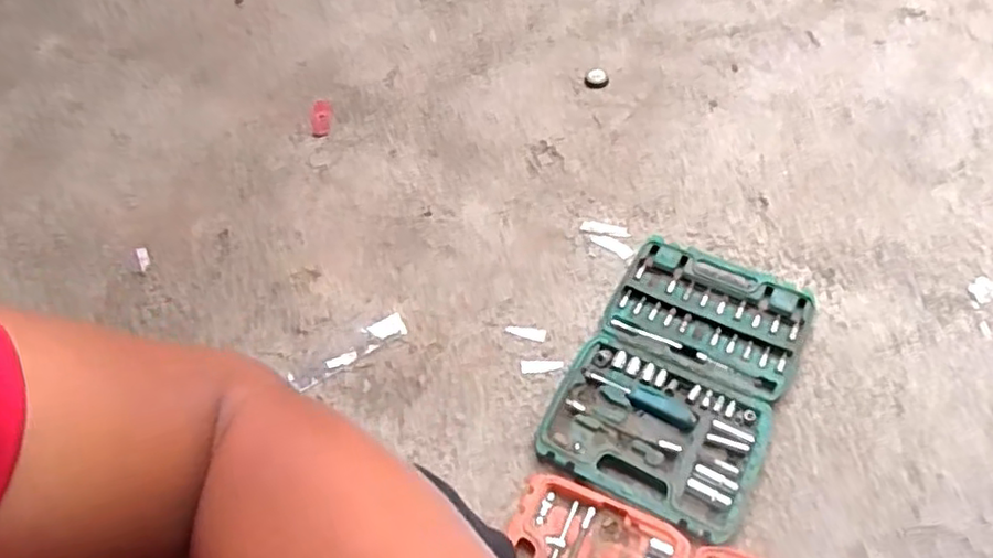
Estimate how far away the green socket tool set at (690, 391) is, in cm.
95.6
